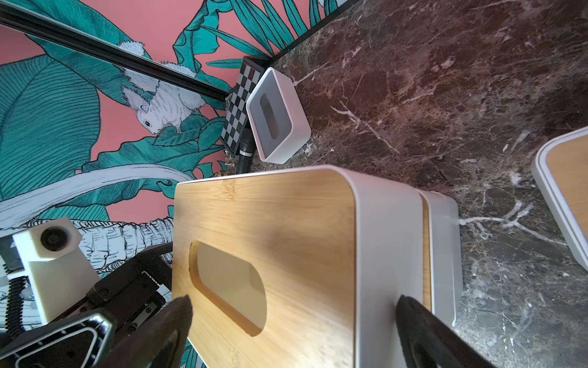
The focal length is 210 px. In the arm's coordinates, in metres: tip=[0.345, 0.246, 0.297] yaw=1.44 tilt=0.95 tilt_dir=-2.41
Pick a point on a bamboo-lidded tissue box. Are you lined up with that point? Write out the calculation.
Bamboo-lidded tissue box: at (303, 248)
Going straight down, the gripper lands at: (292, 307)
Error right in the image ≈ 0.011 m
Error up in the image ≈ 0.027 m
Image right, in the arm's axes = (cos(yaw), sin(yaw)) = (cos(1.44), sin(1.44)) = (0.130, 0.991)
Image up, in the arm's axes = (-sin(yaw), cos(yaw)) = (-0.991, 0.130)
Move = error right × image right + error up × image up = 0.011 × (0.130, 0.991) + 0.027 × (-0.991, 0.130) = (-0.025, 0.014) m
Goal = tip + move = (0.345, 0.246) + (-0.025, 0.014) = (0.320, 0.260) m
Distance to move = √((-0.025)² + 0.014²) = 0.029 m
Lined up (within 0.02 m)? 0.029 ≥ 0.02, so no
